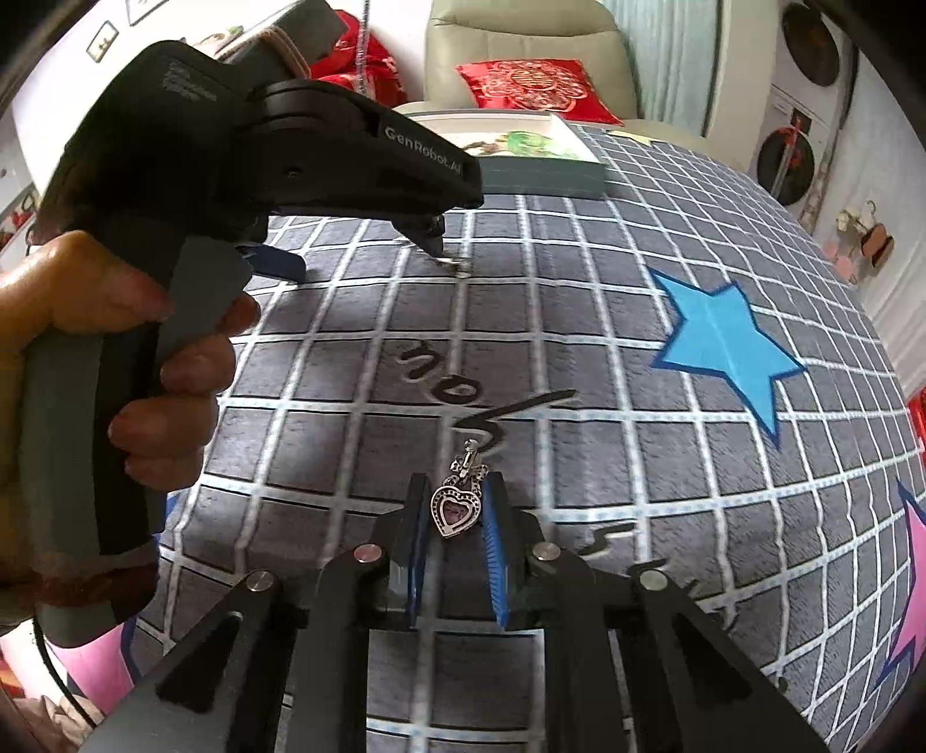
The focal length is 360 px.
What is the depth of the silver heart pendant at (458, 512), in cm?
13.5
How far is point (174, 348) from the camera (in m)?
0.07
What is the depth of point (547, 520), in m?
0.12
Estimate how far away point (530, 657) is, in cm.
9.5
